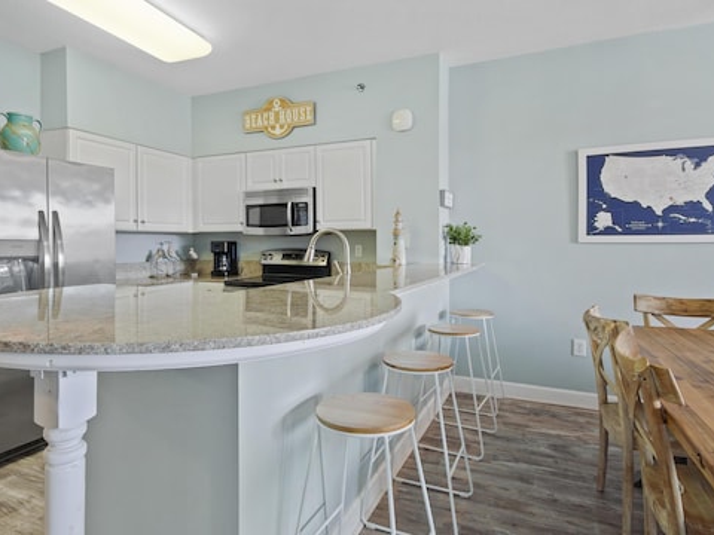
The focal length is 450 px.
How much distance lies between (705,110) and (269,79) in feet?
10.7

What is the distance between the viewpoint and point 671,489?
1.10 meters

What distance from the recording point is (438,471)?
2.38 meters

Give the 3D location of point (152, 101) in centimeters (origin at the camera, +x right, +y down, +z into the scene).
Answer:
(-179, -145, 389)

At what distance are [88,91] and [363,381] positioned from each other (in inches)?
121

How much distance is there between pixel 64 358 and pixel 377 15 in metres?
2.76

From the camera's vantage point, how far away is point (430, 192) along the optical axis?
340cm

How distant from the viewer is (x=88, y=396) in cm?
99

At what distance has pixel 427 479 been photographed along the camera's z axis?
2.31 m

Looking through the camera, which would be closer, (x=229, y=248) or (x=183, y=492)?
(x=183, y=492)

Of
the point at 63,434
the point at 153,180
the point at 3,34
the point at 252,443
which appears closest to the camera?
the point at 63,434

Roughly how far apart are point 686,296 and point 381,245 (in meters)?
2.16

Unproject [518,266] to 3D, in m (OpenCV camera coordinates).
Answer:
(1.27, -0.01, 3.51)

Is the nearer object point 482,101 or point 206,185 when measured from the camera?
point 482,101

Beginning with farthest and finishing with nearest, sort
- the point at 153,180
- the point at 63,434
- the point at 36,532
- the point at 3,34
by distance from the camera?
1. the point at 153,180
2. the point at 3,34
3. the point at 36,532
4. the point at 63,434

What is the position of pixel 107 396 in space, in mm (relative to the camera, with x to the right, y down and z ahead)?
(-768, 397, 1368)

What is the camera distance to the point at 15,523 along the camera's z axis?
1.93 metres

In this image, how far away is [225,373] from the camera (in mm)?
1190

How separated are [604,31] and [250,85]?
9.24ft

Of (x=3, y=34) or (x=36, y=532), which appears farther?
(x=3, y=34)

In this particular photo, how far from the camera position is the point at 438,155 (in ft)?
11.1

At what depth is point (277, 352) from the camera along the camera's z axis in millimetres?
877

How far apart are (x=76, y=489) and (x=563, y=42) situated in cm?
375
